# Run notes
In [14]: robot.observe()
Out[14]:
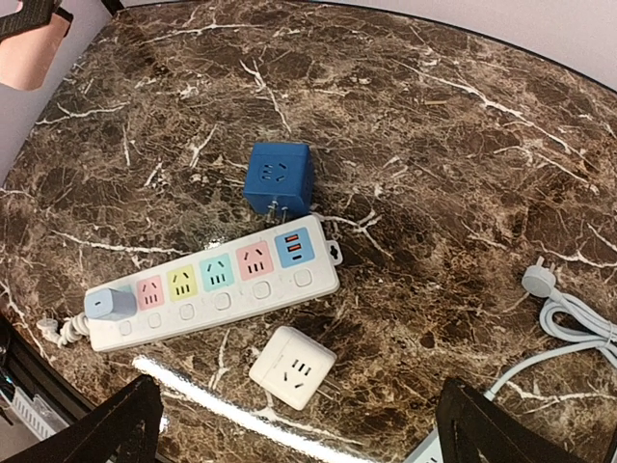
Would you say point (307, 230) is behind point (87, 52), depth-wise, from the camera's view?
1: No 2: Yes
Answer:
1
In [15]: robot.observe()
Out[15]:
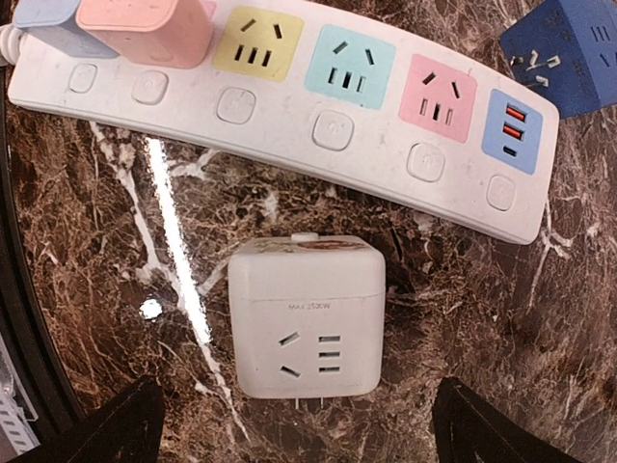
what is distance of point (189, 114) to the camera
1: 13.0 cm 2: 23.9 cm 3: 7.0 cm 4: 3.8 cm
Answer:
1
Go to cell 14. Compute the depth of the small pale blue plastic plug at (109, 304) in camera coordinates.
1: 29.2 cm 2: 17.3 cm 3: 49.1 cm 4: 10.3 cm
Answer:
1
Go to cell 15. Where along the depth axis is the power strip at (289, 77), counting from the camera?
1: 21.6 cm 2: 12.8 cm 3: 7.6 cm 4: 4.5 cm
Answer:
2
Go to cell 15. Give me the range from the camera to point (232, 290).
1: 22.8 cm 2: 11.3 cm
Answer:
2
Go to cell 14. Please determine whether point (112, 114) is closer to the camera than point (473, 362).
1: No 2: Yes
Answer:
1
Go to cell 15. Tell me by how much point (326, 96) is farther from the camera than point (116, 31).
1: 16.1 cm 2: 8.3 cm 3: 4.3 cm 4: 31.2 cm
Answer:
3
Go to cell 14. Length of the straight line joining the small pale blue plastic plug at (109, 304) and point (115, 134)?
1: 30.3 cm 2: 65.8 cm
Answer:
1
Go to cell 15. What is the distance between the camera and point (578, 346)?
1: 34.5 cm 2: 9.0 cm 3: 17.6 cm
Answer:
3
